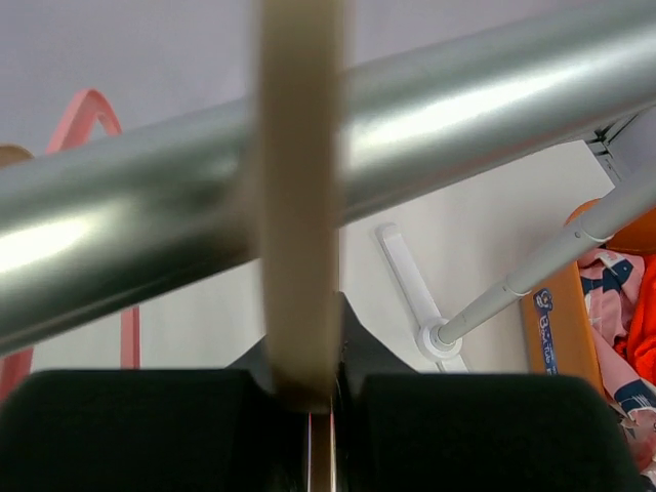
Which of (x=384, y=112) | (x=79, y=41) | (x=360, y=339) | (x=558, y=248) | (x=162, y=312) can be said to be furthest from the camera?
(x=162, y=312)

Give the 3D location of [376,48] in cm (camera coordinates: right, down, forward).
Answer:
(5.4, -23.0, 45.5)

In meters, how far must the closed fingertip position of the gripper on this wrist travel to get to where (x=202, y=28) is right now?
0.372

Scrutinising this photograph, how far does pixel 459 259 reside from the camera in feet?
2.043

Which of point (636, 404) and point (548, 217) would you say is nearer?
point (636, 404)

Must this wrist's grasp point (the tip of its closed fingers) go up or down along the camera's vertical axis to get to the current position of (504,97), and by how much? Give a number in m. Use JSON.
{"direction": "up", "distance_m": 0.050}

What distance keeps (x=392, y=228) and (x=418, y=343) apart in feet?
0.592

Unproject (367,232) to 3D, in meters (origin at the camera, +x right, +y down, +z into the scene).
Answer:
(0.059, -0.028, 0.630)

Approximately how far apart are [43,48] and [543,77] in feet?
1.598

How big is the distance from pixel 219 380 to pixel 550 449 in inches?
1.07

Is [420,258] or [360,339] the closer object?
[360,339]

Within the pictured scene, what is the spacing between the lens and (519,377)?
34 mm

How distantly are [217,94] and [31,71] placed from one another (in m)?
0.183

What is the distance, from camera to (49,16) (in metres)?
0.391

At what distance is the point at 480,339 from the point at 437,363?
3.01 inches

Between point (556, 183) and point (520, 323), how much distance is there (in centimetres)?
27.9

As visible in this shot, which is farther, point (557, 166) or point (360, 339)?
point (557, 166)

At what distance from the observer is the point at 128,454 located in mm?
30

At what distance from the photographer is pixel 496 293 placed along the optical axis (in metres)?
0.348

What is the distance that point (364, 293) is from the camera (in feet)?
1.929

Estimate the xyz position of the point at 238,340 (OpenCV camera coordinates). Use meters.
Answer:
(-0.126, 0.126, 0.550)

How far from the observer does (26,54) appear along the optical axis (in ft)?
1.307

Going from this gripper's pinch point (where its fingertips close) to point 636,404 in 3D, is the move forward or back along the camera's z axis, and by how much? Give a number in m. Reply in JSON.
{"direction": "forward", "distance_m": 0.206}

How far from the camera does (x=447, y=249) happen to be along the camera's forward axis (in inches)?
24.78

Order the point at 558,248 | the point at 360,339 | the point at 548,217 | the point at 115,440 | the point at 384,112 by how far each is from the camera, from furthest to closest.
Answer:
the point at 548,217 > the point at 558,248 > the point at 360,339 > the point at 384,112 > the point at 115,440

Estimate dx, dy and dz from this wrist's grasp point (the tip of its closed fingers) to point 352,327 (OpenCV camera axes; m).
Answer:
(0.008, 0.001, -0.042)

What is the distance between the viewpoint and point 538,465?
0.030 metres
